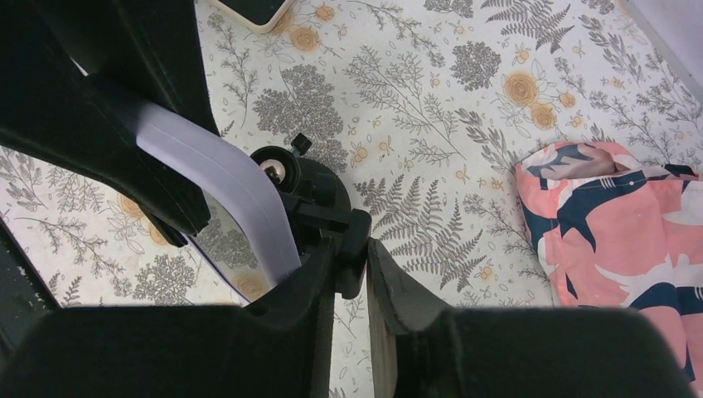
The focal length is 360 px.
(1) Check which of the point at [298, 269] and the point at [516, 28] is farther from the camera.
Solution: point at [516, 28]
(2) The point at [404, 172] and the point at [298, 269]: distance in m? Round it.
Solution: 0.29
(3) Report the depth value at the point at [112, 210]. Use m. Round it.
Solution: 0.35
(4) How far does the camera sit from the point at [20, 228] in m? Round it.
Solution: 0.34
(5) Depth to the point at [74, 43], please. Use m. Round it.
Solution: 0.09
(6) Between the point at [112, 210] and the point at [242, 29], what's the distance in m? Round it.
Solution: 0.23
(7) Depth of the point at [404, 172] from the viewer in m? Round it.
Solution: 0.38
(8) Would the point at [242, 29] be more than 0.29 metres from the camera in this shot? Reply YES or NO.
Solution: YES
